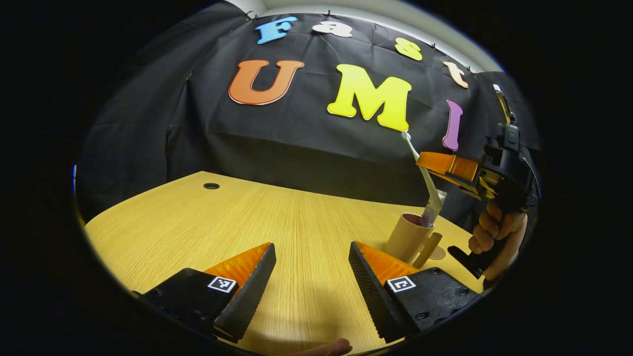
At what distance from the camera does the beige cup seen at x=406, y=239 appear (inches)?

8.4 inches

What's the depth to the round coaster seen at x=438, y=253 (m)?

0.262 meters

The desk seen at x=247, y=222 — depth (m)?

0.292 meters

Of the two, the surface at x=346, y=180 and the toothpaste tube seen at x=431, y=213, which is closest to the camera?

the toothpaste tube seen at x=431, y=213

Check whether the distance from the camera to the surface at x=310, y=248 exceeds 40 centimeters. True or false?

false

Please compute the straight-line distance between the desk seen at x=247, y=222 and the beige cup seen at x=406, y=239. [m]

0.299 meters

